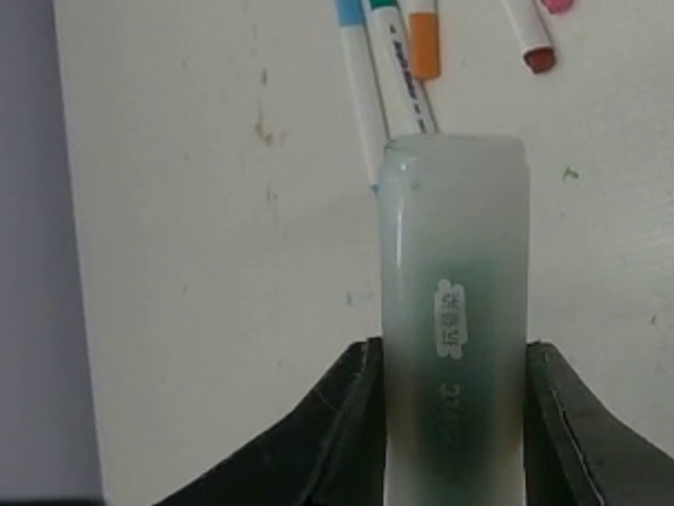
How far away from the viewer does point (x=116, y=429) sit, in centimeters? 70.9 centimeters
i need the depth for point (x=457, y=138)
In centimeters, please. 13.2 centimeters
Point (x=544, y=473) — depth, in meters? 0.105 meters
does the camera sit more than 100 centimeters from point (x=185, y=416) nope
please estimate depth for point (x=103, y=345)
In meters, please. 0.727 meters
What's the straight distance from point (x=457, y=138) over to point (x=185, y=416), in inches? 20.4 inches
